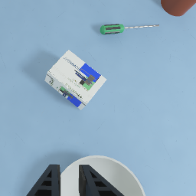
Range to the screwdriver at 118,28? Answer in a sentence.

The z-distance from the camera to the screwdriver at 118,28 is 44.4 cm.

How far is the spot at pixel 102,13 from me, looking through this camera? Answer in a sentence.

From the lens, the spot at pixel 102,13 is about 46.6 cm away.

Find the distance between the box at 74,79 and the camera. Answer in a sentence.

Looking through the camera, the box at 74,79 is about 35.6 cm away.

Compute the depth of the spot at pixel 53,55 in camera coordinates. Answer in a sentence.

The spot at pixel 53,55 has a depth from the camera of 39.8 cm.

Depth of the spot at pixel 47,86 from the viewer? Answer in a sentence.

Relative to the camera, the spot at pixel 47,86 sits at a depth of 37.5 cm.

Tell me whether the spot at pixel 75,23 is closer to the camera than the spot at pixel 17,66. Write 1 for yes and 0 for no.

0

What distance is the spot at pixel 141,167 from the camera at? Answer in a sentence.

The camera is separated from the spot at pixel 141,167 by 38.6 cm.

